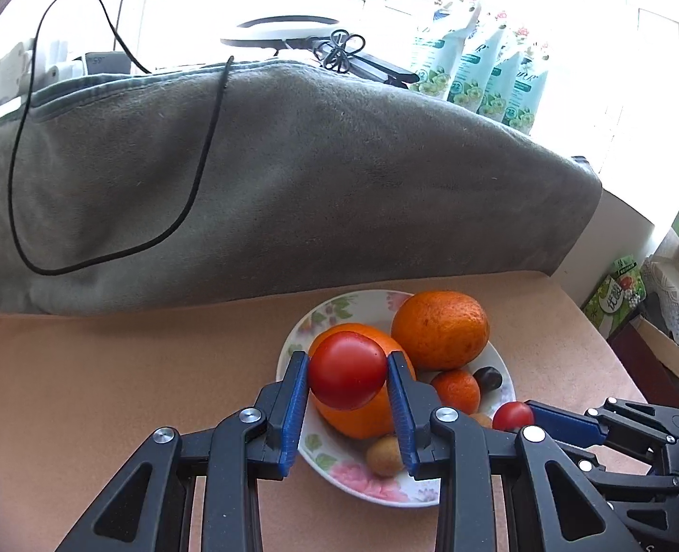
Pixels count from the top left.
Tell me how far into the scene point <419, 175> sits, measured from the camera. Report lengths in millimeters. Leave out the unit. 210
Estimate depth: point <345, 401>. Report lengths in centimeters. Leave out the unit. 10.5
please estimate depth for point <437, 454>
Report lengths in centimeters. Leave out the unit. 6.5
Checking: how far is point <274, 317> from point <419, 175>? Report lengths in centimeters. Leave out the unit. 16.3
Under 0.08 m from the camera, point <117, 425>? no
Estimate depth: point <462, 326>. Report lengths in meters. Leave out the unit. 0.173
